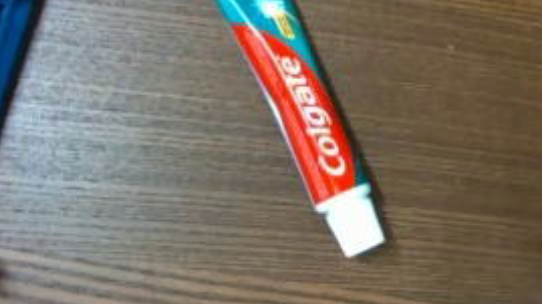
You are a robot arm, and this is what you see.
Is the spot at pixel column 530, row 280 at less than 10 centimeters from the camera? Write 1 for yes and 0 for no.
0
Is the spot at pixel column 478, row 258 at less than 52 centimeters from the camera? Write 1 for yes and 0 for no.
1
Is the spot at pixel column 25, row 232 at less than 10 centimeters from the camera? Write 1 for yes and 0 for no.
0
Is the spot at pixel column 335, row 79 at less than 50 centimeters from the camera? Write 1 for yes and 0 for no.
1
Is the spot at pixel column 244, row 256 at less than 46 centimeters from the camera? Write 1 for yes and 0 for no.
1
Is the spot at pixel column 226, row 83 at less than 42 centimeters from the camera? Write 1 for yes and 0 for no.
1
